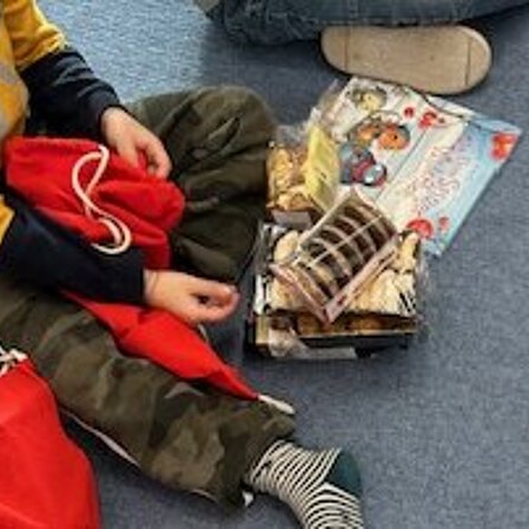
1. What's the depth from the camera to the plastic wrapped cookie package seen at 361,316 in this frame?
2.22 metres.
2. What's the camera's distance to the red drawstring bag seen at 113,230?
2.18 metres.
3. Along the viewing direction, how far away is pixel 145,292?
2.21 metres.
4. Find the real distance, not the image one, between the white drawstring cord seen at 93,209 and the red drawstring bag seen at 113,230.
0.03 metres.
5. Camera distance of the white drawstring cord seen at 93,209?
2.18 metres.
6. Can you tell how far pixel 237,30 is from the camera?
2.50 metres.
